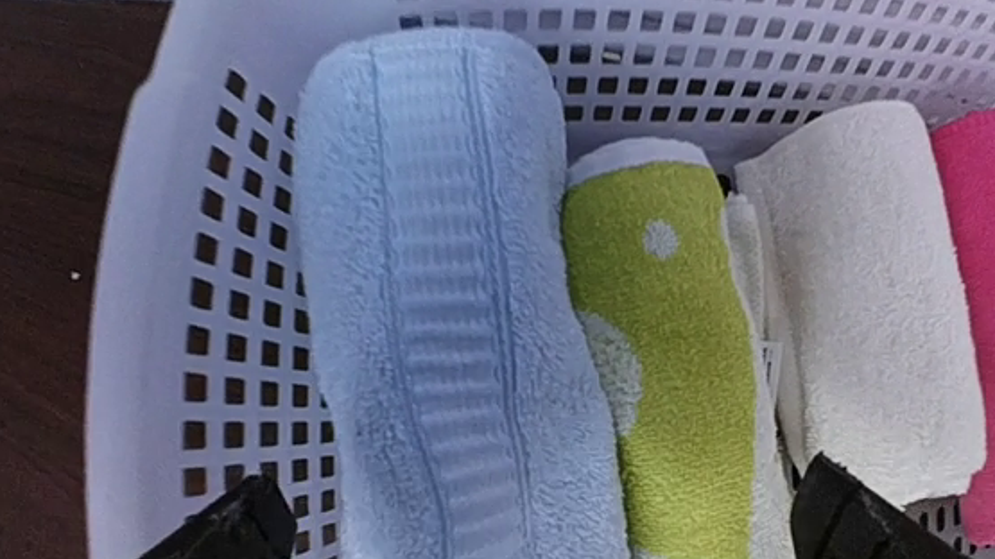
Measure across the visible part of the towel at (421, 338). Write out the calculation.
Actual size ≈ 6.2 cm
Edges: (312, 350), (578, 323)
Size in the image = √((578 − 312)² + (350 − 323)²) = 267 px
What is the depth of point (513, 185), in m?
0.14
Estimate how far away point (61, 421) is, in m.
0.19
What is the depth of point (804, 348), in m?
0.17
